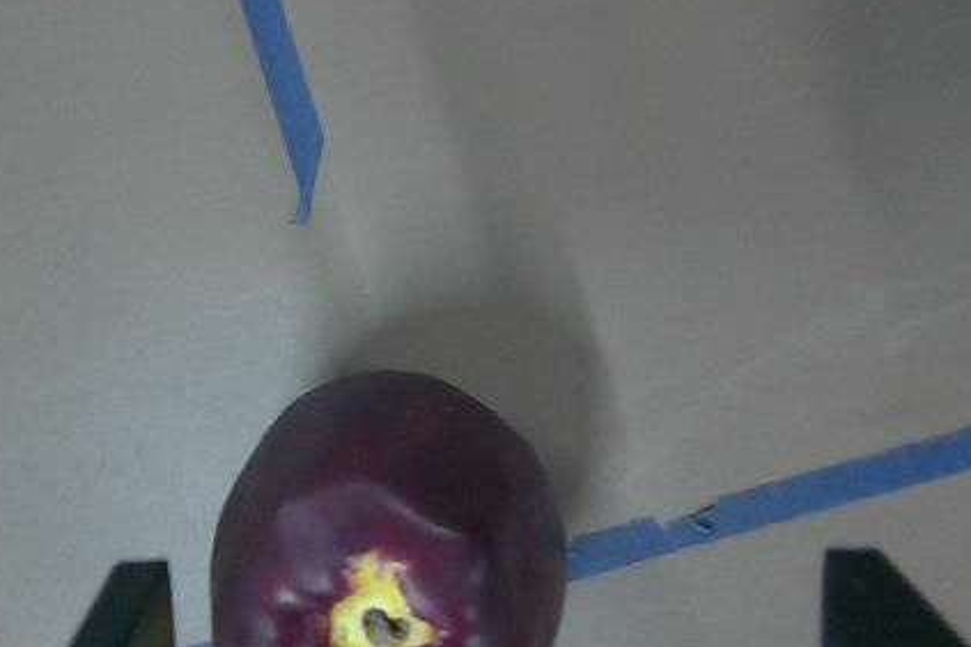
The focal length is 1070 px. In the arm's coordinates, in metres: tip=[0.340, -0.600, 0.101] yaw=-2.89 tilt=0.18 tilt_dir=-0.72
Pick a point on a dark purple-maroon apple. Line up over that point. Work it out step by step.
Dark purple-maroon apple: at (389, 549)
Going straight down, the gripper lands at: (500, 489)
Gap right in the image ≈ -0.021 m
Gap up in the image ≈ -0.008 m
Image right, in the arm's axes = (cos(yaw), sin(yaw)) = (cos(-2.89), sin(-2.89)) = (-0.969, -0.249)
Image up, in the arm's axes = (-sin(yaw), cos(yaw)) = (0.249, -0.969)
Move = gap right × image right + gap up × image up = -0.021 × (-0.969, -0.249) + (-0.008) × (0.249, -0.969) = (0.018, 0.013) m
Goal = tip + move = (0.340, -0.600) + (0.018, 0.013) = (0.358, -0.587) m
Length of the move = √(0.018² + 0.013²) = 0.022 m
Lined up to begin with (within 0.02 m)? 0.022 ≥ 0.02, so no
